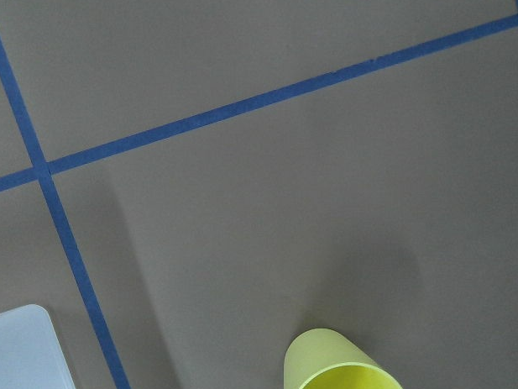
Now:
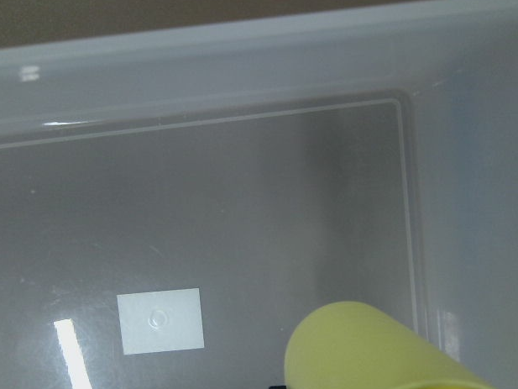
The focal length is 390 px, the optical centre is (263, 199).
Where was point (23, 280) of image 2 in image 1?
out of view
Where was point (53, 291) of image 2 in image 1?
out of view
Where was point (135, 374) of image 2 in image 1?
out of view
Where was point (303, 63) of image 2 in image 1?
out of view
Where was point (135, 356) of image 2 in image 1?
out of view
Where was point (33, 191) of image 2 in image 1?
out of view
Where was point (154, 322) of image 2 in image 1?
out of view
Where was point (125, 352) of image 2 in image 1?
out of view
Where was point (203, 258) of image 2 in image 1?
out of view
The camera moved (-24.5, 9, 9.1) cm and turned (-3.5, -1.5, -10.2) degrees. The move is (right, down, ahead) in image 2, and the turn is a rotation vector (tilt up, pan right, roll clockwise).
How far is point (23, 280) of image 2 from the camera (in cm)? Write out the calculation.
Same point in image 1: out of view, so can't triangulate
Depth ≈ 21.4 cm
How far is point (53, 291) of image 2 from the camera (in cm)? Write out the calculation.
Same point in image 1: out of view, so can't triangulate
Depth ≈ 21.5 cm
